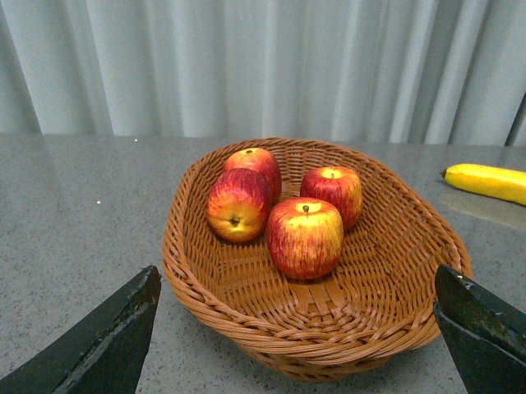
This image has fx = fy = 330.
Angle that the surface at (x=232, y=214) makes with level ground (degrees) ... 90
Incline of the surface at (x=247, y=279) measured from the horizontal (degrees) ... 3
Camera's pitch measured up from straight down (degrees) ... 61
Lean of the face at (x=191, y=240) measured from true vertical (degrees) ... 22
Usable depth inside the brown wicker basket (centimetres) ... 5.7
